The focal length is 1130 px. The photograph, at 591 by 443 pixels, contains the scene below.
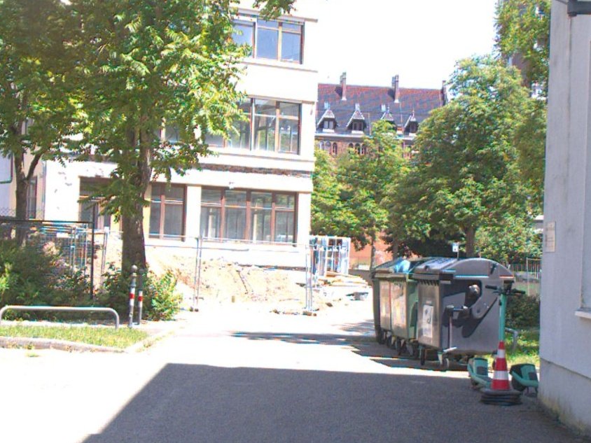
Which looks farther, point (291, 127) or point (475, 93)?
point (475, 93)

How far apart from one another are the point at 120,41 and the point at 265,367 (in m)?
11.3

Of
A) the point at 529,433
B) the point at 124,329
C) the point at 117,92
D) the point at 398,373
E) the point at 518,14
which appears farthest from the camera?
the point at 518,14

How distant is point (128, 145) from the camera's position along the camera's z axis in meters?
21.9

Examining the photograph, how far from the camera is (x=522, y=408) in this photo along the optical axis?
11.2m

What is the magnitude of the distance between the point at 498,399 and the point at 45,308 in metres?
12.4

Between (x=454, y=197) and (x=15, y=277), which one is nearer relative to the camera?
(x=15, y=277)

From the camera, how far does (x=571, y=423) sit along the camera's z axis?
10.3m

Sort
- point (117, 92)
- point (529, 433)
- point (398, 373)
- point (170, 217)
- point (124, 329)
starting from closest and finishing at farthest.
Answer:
point (529, 433) → point (398, 373) → point (124, 329) → point (117, 92) → point (170, 217)

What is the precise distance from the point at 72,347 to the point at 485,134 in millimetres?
52123

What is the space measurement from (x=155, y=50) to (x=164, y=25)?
2873 millimetres

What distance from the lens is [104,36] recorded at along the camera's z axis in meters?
22.8

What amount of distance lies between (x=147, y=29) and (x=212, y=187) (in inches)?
1146

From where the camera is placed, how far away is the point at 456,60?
6690cm

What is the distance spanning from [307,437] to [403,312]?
7.97m

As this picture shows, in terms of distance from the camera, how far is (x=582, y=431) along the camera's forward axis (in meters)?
9.85

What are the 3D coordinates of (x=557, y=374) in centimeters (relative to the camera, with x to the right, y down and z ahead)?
(251, 139, 1094)

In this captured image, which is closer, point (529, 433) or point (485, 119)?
point (529, 433)

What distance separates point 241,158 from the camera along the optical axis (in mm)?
53308

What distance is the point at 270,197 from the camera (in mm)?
54280

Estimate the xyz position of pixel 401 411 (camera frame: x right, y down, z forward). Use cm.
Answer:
(100, 171, 1071)

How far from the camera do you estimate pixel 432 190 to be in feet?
206

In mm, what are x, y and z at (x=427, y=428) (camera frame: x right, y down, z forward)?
(1116, 1671, 9590)
